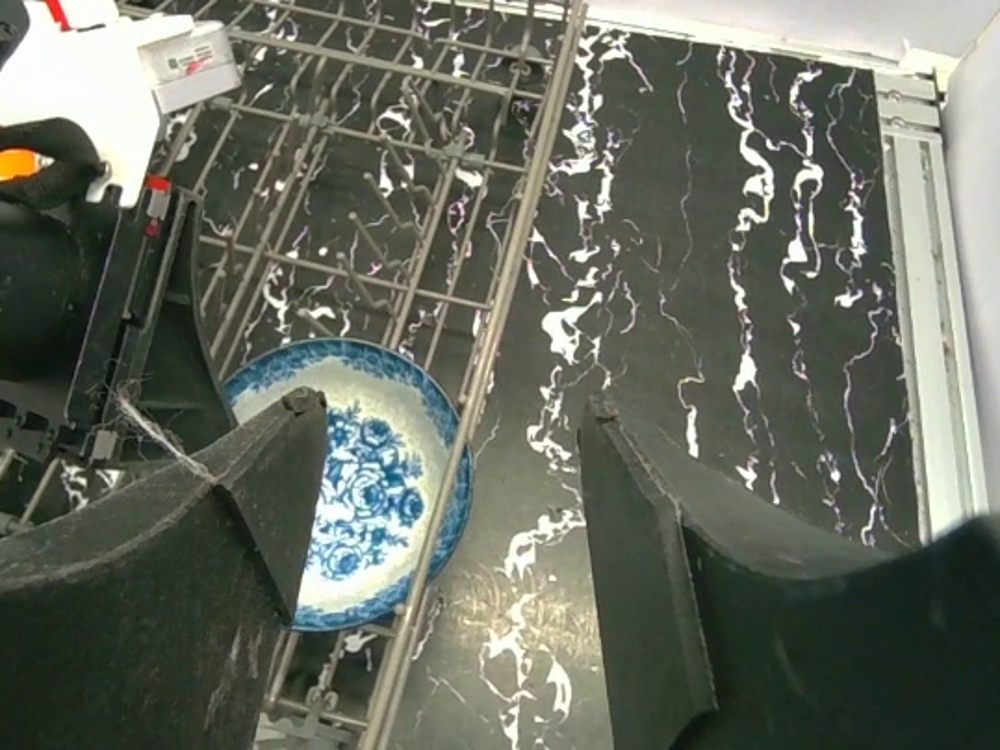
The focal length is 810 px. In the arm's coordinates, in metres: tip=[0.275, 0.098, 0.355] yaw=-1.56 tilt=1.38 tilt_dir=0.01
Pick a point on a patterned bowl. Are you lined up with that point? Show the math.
Patterned bowl: at (392, 411)
Where the gripper would land, going straight down: (448, 644)
Gap right in the picture: about -0.026 m
Gap up in the picture: about 0.079 m
Picture right, in the arm's axes = (cos(yaw), sin(yaw)) = (cos(-1.56), sin(-1.56)) = (0.011, -1.000)
Picture up, in the arm's axes = (-sin(yaw), cos(yaw)) = (1.000, 0.011)
Move = gap right * picture right + gap up * picture up = -0.026 * (0.011, -1.000) + 0.079 * (1.000, 0.011) = (0.079, 0.027) m
Goal = tip + move = (0.275, 0.098) + (0.079, 0.027) = (0.354, 0.125) m
Distance to move = sqrt(0.079^2 + 0.027^2) = 0.083 m
Lined up (within 0.02 m)? 0.083 >= 0.02, so no
